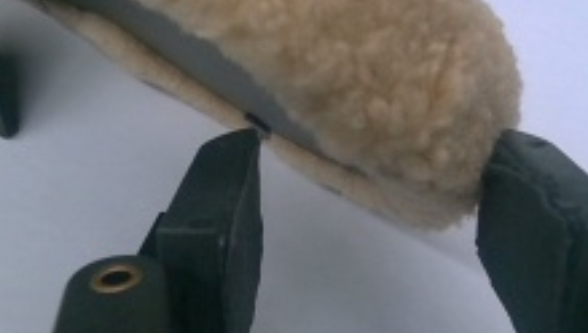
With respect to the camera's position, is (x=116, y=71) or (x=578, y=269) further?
(x=116, y=71)

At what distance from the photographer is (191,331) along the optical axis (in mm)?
74

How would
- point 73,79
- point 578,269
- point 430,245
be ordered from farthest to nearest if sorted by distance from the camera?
1. point 73,79
2. point 430,245
3. point 578,269

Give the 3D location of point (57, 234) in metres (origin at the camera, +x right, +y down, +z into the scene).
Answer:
(-0.068, 0.019, 0.172)

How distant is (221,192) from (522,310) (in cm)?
4.5

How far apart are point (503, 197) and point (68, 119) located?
148 millimetres

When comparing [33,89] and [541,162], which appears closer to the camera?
[541,162]

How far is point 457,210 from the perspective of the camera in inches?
3.47

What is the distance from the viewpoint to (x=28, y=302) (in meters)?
0.16

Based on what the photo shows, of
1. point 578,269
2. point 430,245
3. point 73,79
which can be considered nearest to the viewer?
point 578,269

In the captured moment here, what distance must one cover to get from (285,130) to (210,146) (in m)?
0.09

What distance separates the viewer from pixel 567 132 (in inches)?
7.52

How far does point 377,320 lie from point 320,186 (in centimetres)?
4.3

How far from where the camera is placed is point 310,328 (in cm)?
16.2

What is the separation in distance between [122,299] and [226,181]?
2.3 centimetres

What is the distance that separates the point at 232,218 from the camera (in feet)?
0.24

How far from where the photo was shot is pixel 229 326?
0.07 m

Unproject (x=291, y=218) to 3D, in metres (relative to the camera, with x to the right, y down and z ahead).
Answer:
(-0.001, 0.015, 0.176)

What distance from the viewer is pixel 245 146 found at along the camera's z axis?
0.302 ft

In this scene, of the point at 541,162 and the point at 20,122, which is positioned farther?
the point at 20,122

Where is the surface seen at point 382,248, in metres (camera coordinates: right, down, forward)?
(0.026, 0.024, 0.172)

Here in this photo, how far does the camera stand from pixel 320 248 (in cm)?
17.2
